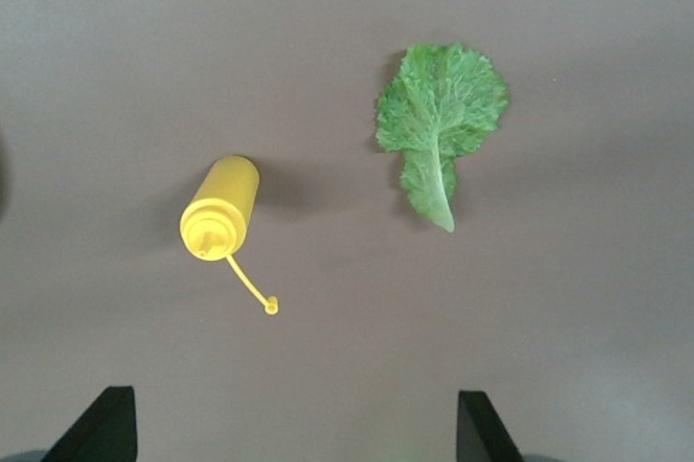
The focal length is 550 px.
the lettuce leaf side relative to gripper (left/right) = right
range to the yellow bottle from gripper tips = 24 cm
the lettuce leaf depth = 50 cm
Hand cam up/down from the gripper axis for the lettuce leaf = up
